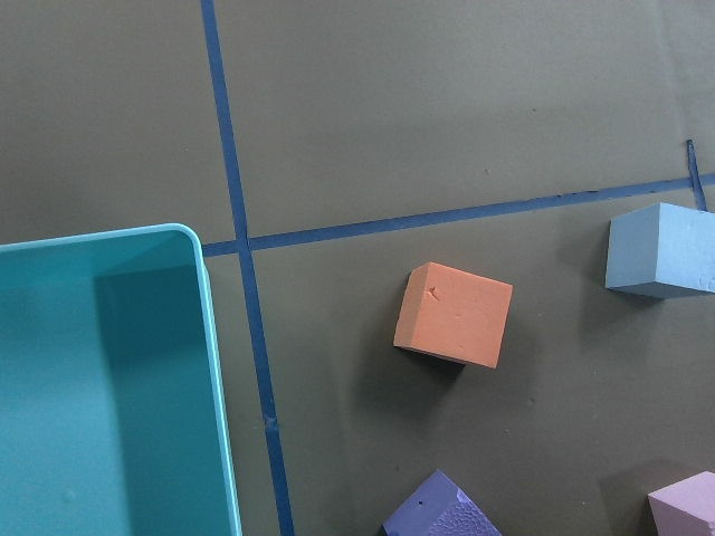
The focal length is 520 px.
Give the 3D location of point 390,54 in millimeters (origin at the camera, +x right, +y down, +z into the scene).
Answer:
(27, -180, 431)

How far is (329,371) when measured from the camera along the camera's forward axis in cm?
39.7

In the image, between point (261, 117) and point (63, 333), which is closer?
point (63, 333)

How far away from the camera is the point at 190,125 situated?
1.308ft

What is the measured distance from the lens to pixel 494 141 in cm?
43.8

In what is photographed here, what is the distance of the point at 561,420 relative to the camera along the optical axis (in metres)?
0.423

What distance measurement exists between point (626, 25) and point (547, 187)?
175 millimetres

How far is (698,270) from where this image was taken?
39.0cm

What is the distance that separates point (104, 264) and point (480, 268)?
280 millimetres

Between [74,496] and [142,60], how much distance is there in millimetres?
322

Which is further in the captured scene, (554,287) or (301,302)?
(554,287)

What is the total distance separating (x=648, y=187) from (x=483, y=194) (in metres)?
0.154

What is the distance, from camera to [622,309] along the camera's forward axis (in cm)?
44.1

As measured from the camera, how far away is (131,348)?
0.375 m

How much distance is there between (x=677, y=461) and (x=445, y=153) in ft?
1.065

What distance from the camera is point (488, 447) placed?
411 mm

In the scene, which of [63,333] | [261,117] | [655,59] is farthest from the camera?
[655,59]

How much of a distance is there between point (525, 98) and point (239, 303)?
0.295 m

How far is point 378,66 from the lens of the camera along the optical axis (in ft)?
1.404

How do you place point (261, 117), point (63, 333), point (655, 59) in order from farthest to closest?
point (655, 59) → point (261, 117) → point (63, 333)

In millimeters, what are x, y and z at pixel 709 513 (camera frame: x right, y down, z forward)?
(260, 179, 381)

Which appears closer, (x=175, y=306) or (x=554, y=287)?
(x=175, y=306)

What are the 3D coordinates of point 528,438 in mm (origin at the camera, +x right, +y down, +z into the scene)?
(137, 134, 417)
